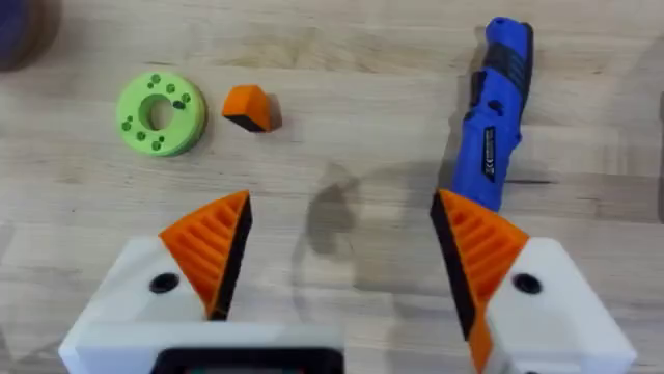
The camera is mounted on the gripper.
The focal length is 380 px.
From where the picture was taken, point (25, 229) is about 41.6 centimeters away.
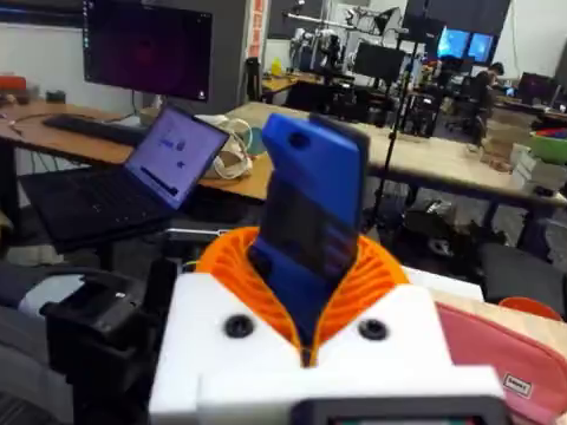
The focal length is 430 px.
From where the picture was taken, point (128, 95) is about 287.9 centimeters away.
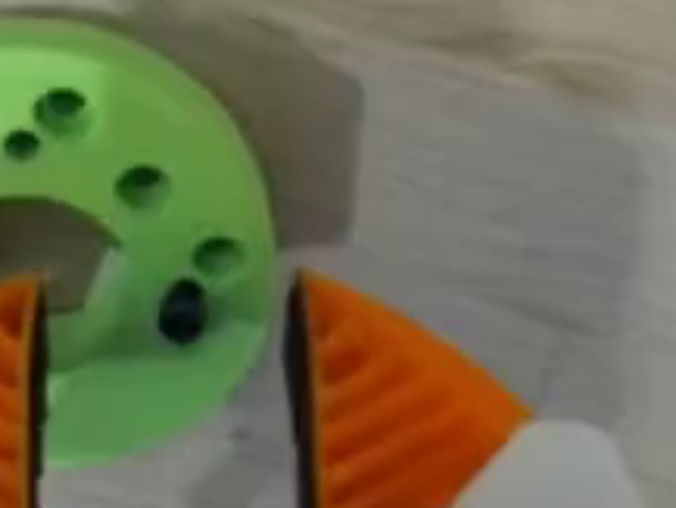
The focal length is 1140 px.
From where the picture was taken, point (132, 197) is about 19.4 centimeters away.
